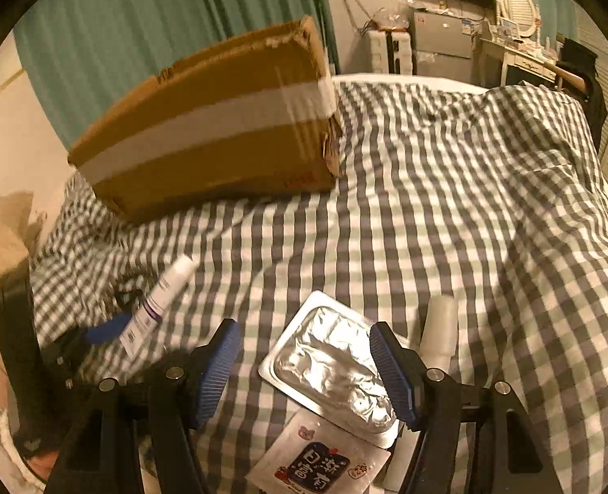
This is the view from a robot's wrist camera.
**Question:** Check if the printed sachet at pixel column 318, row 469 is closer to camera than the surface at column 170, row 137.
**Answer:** Yes

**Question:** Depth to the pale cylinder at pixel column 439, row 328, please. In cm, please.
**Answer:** 12.9 cm

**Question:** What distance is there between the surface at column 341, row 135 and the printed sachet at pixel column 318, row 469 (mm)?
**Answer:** 246 mm

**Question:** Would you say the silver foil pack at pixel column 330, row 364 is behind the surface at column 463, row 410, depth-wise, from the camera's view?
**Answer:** Yes

